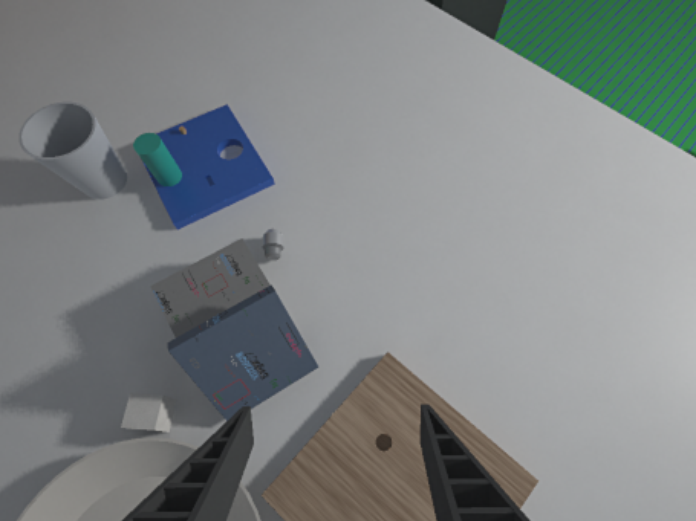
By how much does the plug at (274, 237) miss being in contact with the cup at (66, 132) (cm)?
20.6
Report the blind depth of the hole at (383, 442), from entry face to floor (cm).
1.1
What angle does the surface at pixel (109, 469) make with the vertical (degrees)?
52
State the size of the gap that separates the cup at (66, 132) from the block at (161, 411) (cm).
26.5
